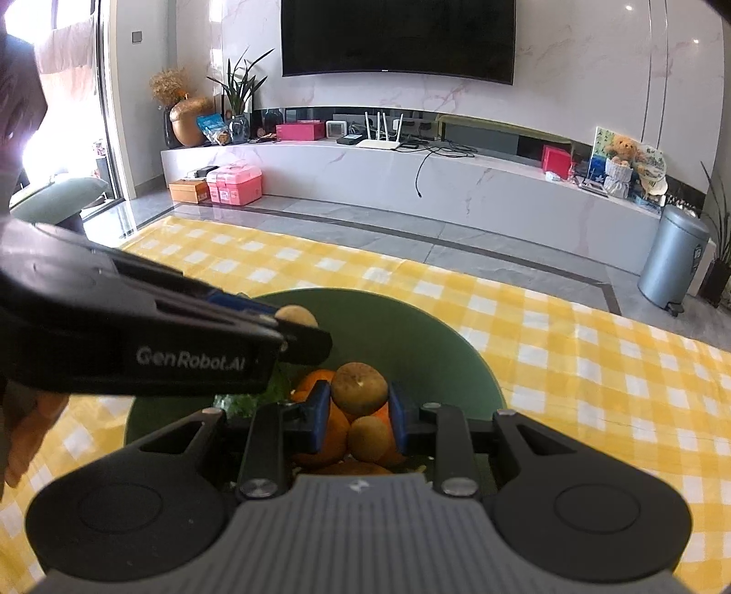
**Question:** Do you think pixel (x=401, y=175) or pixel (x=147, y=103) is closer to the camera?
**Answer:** Pixel (x=401, y=175)

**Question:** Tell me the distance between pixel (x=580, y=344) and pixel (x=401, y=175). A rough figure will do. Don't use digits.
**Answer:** One hundred thirty-three centimetres

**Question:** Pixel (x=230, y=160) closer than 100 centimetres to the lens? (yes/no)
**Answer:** No

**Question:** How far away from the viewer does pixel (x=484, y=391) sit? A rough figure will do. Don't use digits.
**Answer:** Seventeen centimetres

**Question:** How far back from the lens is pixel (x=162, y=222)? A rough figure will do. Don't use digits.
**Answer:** Fifty-five centimetres

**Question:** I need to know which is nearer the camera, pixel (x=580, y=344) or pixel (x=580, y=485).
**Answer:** Pixel (x=580, y=485)

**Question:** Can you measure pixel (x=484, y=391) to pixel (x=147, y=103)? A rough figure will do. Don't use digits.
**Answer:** Two hundred eighty centimetres

